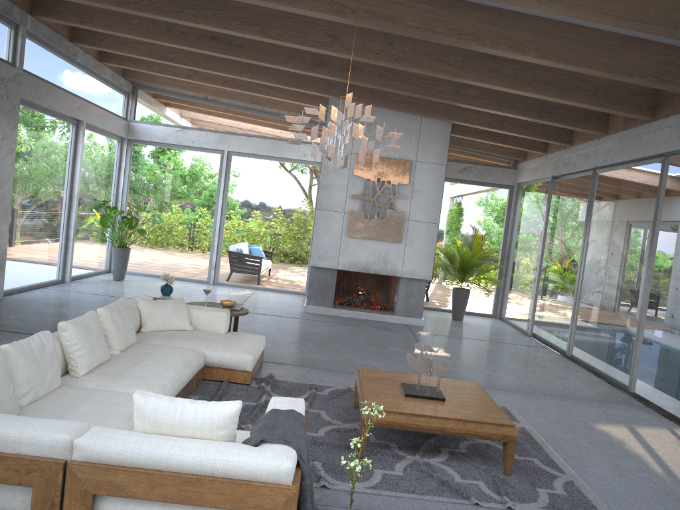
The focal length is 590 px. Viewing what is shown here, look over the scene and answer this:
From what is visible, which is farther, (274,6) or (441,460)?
(274,6)

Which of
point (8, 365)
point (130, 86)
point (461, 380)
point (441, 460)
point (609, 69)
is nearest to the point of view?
point (8, 365)

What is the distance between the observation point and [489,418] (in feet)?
13.1

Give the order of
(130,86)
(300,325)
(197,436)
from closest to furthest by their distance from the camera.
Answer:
(197,436), (300,325), (130,86)

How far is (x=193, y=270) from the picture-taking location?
11854 millimetres

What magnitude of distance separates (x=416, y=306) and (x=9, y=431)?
7.87 metres

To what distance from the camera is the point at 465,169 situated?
11.7 metres

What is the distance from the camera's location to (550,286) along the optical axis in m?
9.66

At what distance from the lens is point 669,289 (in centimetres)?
1351

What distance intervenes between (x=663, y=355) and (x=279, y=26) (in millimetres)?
8348

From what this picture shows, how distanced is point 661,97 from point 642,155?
0.67 m

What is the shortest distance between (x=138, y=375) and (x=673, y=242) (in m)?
13.2

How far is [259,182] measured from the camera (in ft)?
38.6

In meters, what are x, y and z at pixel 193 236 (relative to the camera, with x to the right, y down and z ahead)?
(-2.94, -0.38, 11.81)

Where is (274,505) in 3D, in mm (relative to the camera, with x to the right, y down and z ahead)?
(-275, 1052, 2477)

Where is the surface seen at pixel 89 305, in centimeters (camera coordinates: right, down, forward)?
(-345, 69, 812)

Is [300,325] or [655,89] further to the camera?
[300,325]

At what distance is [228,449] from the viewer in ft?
8.38

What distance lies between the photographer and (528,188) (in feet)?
36.5

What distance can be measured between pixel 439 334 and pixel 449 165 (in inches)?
158

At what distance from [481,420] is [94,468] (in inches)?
97.7

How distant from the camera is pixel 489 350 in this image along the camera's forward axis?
329 inches

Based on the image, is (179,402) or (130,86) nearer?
(179,402)
